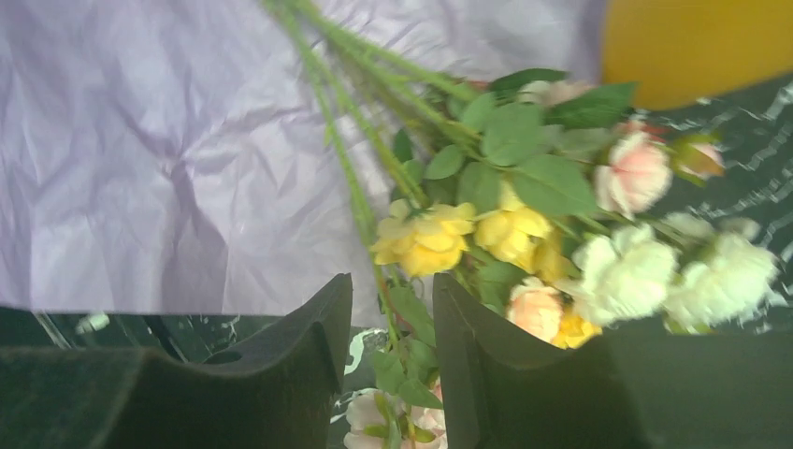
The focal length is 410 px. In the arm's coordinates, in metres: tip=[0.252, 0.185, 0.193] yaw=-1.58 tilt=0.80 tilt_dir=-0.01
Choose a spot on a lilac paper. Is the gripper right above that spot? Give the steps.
Lilac paper: at (174, 195)
Spot straight below the gripper: (382, 242)
Error right in the picture: about -0.148 m
Error up in the picture: about 0.031 m
Picture right, in the arm's axes = (cos(yaw), sin(yaw)) = (cos(-1.58), sin(-1.58)) = (-0.009, -1.000)
Picture up, in the arm's axes = (-sin(yaw), cos(yaw)) = (1.000, -0.009)
Move = error right * picture right + error up * picture up = -0.148 * (-0.009, -1.000) + 0.031 * (1.000, -0.009) = (0.032, 0.148) m
Target = tip + move = (0.252, 0.185) + (0.032, 0.148) = (0.284, 0.333) m
Length of the move = sqrt(0.032^2 + 0.148^2) = 0.151 m
Lined up (within 0.02 m)? 0.151 >= 0.02, so no
